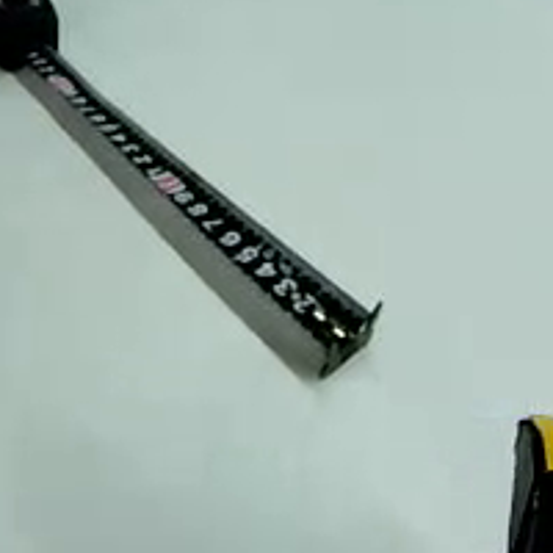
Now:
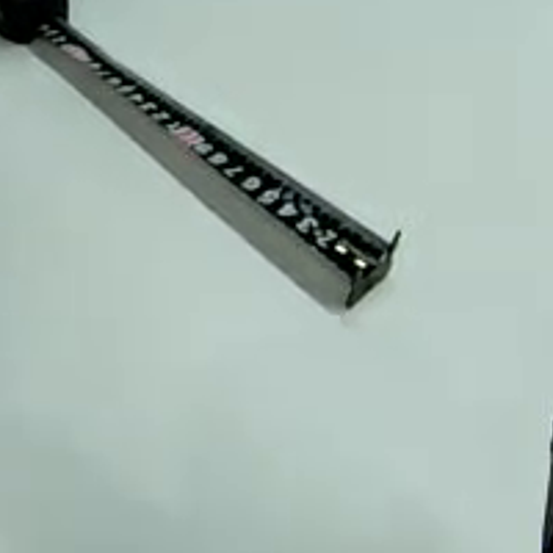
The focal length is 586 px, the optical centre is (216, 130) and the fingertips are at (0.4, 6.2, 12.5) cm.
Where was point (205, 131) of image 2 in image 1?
[187, 178]
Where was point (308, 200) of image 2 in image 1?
[288, 260]
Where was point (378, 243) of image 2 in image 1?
[358, 311]
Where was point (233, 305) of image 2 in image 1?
[203, 368]
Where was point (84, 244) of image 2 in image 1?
[55, 292]
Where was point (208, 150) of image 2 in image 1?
[188, 200]
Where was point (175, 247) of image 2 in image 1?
[147, 302]
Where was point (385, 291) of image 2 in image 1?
[361, 363]
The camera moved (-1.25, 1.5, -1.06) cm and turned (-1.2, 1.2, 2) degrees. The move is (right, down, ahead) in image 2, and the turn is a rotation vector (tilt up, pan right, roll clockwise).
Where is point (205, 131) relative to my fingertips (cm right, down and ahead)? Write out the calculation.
In image 1: (187, 178)
Lens distortion: small
Without the rotation = (187, 178) rotated by (1.2, -1.2, -2) degrees = (176, 167)
Parallax in y = 167 - 131 = 36 px
Pixels from centre = 167 - 130 = 37 px
Depth = (focal length * move down - pixels from centre * move ahead) / parallax = (586 * 1.5 - 37 * (-1.06)) / 36 = (879 - (-39.22)) / 36 = 918.22 / 36 = 25.5 cm
Right of the camera = (x - centre x) * depth / focal length = (205 - 216) * 25.5 / 586 = -0.5 cm
Down from the camera = (y - centre y) * depth / focal length = (131 - 130) * 25.5 / 586 = 0.0 cm
Offset = (right, down, depth) - fingertips = (-0.5, 0.0, 25.5) - (0.4, 6.2, 12.5) = (-0.9, -6.2, 13.0) cm
Between the fingers? no
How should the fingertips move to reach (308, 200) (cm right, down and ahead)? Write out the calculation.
In image 1: (288, 260)
Lens distortion: small
Without the rotation = (288, 260) rotated by (1.2, -1.2, -2) degrees = (280, 245)
Parallax in y = 245 - 200 = 45 px
Pixels from centre = 245 - 130 = 115 px
Depth = (focal length * move down - pixels from centre * move ahead) / parallax = (586 * 1.5 - 115 * (-1.06)) / 45 = (879 - (-121.9)) / 45 = 1000.9 / 45 = 22.2 cm
Right of the camera = (x - centre x) * depth / focal length = (308 - 216) * 22.2 / 586 = 3.5 cm
Down from the camera = (y - centre y) * depth / focal length = (200 - 130) * 22.2 / 586 = 2.7 cm
Offset = (right, down, depth) - fingertips = (3.5, 2.7, 22.2) - (0.4, 6.2, 12.5) = (3.1, -3.5, 9.7) cm
Between the fingers? no
